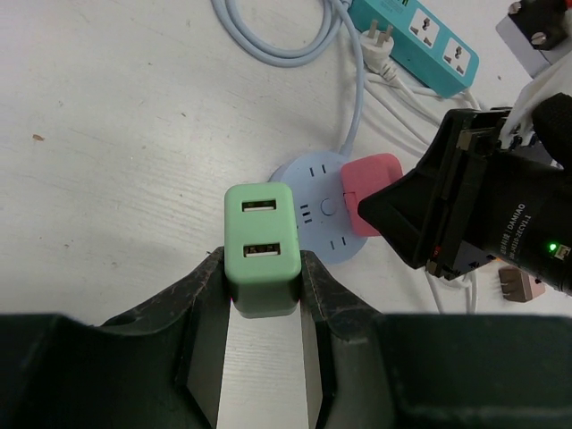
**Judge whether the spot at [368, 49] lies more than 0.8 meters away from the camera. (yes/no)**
no

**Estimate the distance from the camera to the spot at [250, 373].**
around 0.296 meters

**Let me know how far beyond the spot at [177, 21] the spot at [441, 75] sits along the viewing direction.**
around 0.086 meters

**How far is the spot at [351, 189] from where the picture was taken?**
around 0.292 meters

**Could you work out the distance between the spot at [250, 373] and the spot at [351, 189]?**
around 0.176 meters

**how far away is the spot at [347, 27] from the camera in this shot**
around 0.350 meters

